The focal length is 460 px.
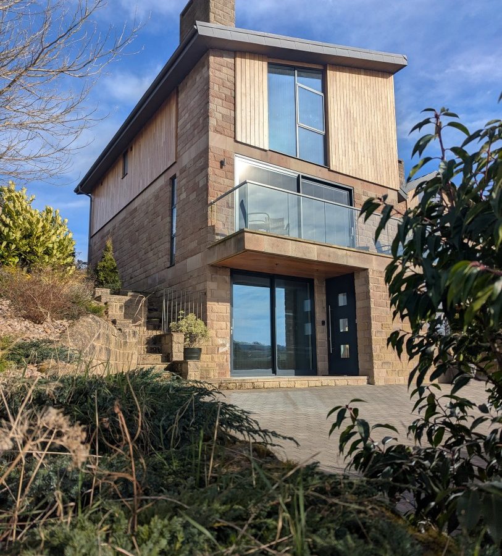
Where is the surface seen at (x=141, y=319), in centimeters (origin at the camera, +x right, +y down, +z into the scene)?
(-264, 101, 1120)

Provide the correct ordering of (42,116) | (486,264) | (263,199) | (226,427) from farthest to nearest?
1. (263,199)
2. (42,116)
3. (226,427)
4. (486,264)

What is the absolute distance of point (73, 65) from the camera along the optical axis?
5.94 metres

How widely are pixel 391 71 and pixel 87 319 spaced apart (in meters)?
12.1

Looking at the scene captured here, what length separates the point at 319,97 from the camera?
13391mm

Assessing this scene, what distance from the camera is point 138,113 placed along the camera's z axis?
47.5ft

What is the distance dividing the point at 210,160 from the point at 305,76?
441cm

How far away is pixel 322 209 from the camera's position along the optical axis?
444 inches

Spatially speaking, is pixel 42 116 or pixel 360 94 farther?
pixel 360 94

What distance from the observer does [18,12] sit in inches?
219

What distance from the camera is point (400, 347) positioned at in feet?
8.16

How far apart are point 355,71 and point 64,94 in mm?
10453

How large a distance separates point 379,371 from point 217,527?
1056 cm

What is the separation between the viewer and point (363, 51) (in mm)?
13578

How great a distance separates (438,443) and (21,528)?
2098 mm

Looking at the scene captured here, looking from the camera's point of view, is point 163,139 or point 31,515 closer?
point 31,515

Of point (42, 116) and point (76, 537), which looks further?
point (42, 116)

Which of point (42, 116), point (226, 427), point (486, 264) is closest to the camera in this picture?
point (486, 264)

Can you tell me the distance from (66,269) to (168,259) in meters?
2.80

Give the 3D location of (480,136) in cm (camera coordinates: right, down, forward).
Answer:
(107, -66, 216)

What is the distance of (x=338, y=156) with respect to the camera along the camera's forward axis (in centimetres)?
1341

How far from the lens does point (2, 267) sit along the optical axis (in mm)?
10102

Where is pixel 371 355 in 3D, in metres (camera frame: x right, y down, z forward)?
(3.03, 1.95, 11.66)
